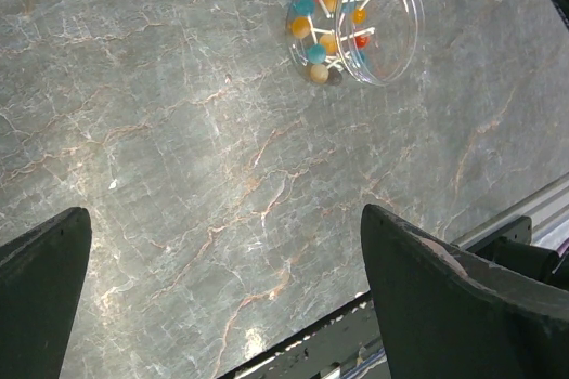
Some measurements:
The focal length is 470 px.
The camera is 10.4 inches above the countertop.
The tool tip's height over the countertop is 5.7 inches.
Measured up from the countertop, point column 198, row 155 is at 0.0 inches.
